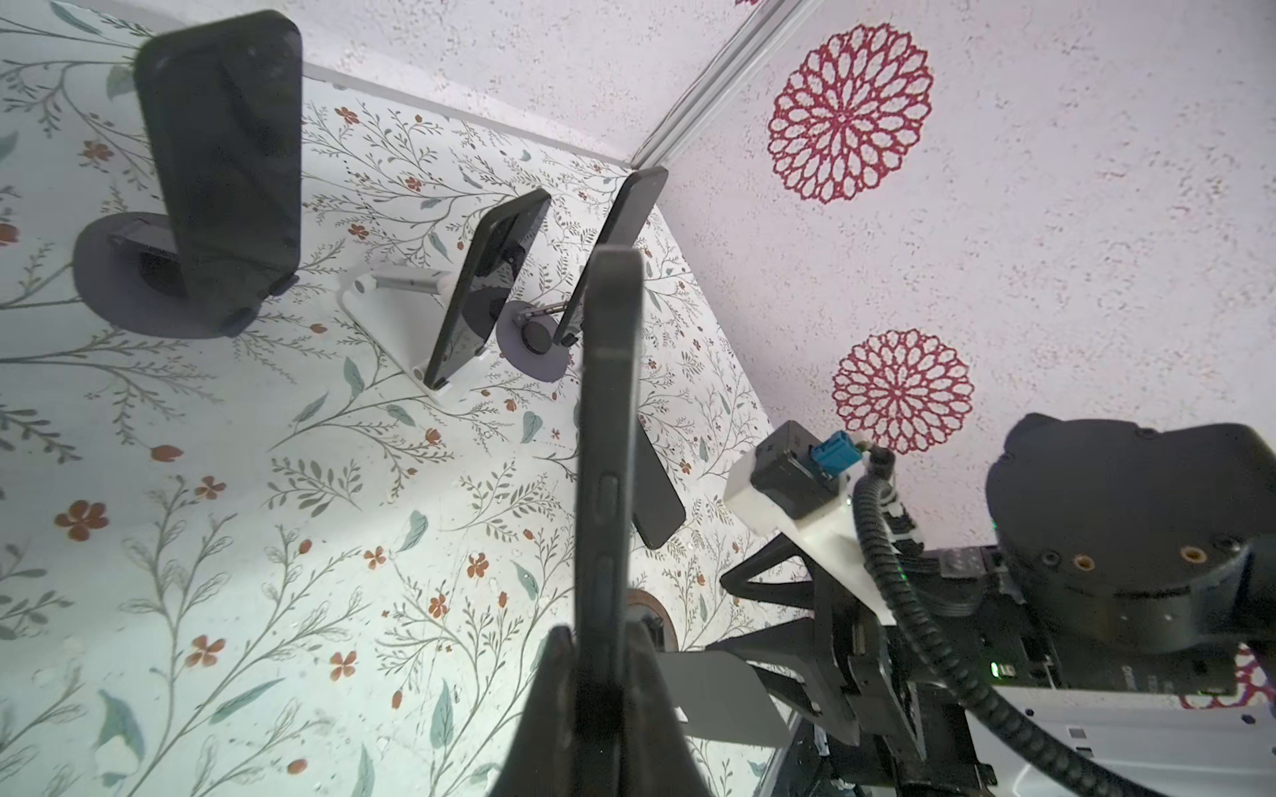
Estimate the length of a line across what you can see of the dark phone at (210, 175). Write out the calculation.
True size ≈ 6.7 cm
Edges: (161, 186), (300, 155)
Size in the image = √((300 − 161)² + (186 − 155)²) = 142 px
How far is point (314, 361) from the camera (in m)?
0.302
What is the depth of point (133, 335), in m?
0.246
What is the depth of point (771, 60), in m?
0.677
